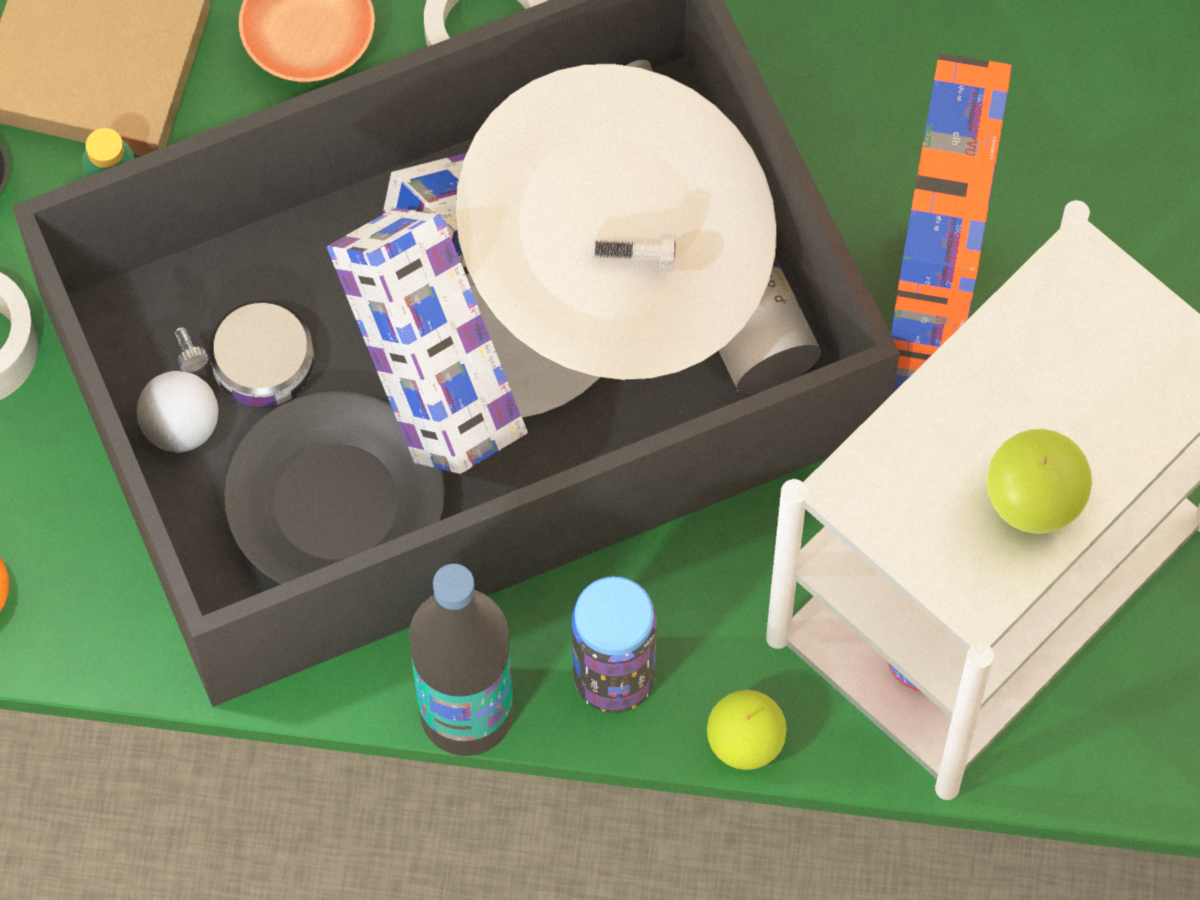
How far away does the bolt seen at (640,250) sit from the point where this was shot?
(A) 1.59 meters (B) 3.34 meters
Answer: B
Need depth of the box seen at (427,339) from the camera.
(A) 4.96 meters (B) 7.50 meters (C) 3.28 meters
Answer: C
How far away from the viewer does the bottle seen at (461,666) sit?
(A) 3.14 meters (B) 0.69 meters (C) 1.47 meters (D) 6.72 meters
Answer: A
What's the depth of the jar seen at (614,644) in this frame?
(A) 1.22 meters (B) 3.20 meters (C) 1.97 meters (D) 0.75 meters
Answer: B
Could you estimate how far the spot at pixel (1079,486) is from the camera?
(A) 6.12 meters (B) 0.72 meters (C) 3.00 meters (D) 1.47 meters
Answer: C
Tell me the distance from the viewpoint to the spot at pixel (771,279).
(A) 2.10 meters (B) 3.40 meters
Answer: B
